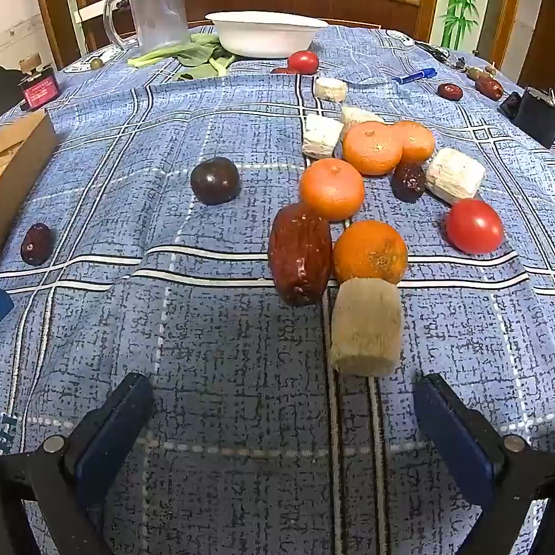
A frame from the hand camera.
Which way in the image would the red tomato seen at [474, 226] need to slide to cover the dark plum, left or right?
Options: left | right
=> left
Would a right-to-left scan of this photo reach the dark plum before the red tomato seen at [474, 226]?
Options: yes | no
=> no
